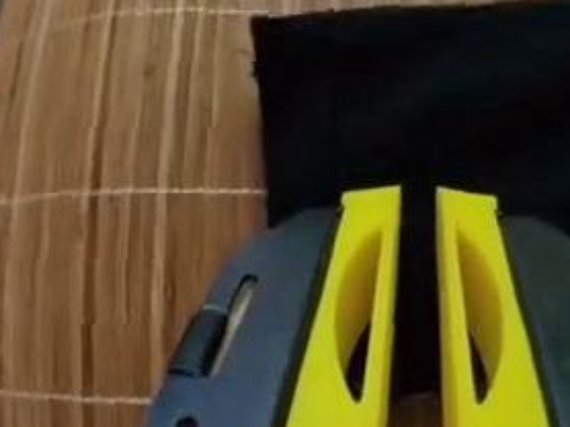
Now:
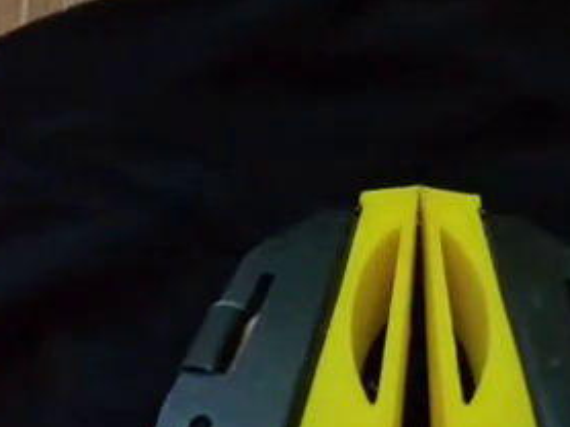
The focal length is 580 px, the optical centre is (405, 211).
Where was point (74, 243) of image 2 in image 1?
out of view
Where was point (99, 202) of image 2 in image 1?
out of view
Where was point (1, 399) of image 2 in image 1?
out of view
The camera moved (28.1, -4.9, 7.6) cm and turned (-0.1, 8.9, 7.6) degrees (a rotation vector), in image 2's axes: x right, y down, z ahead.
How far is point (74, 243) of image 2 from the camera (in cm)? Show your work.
In image 1: out of view, so can't triangulate
Estimated depth ~ 16.2 cm
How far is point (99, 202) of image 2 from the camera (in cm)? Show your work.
In image 1: out of view, so can't triangulate
Estimated depth ~ 16.9 cm
